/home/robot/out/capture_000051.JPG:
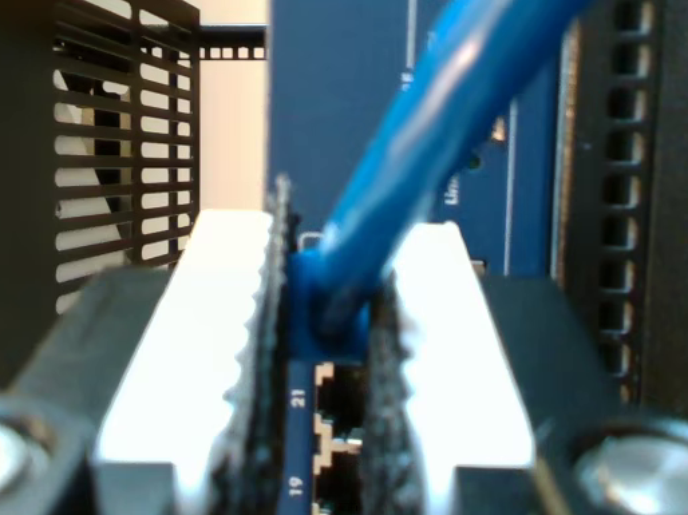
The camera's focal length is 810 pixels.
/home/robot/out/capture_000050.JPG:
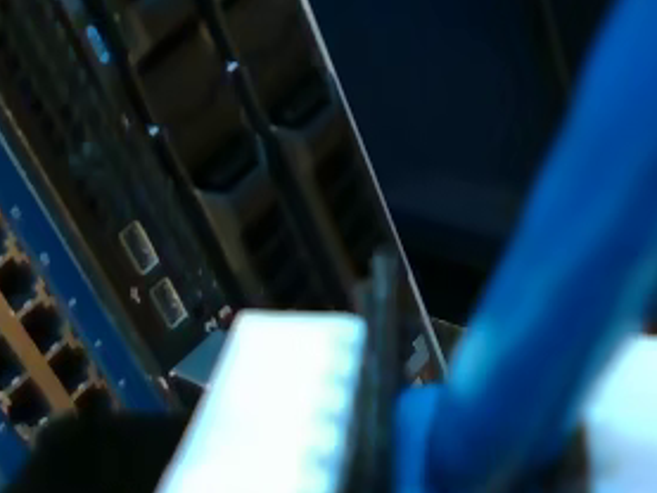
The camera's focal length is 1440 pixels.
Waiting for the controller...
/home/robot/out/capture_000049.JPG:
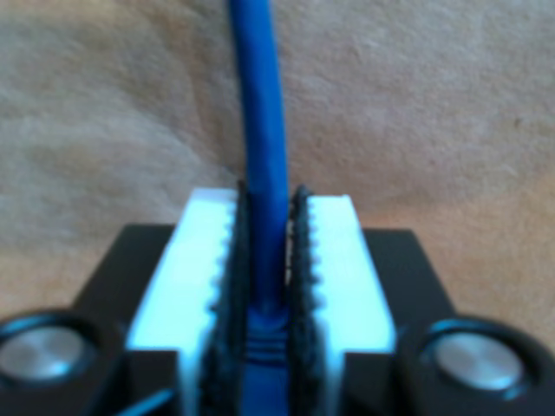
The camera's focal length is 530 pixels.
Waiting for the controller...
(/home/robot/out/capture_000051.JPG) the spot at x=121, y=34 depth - 46.7 centimetres.
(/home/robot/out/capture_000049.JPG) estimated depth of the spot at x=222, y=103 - 10.1 centimetres.
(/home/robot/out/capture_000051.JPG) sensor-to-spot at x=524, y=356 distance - 8.0 centimetres.
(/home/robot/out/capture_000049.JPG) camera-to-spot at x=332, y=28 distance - 9.8 centimetres.
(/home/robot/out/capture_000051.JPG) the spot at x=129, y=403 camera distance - 7.2 centimetres.
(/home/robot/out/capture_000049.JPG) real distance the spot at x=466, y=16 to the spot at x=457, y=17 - 0.2 centimetres.
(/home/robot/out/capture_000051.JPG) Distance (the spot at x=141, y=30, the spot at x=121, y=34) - 2.6 centimetres.
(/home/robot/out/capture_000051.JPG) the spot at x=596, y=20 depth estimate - 11.8 centimetres.
